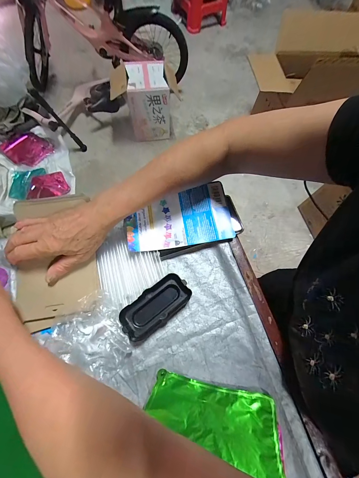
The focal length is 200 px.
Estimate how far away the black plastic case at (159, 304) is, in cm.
31.7
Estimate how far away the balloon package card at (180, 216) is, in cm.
35.9
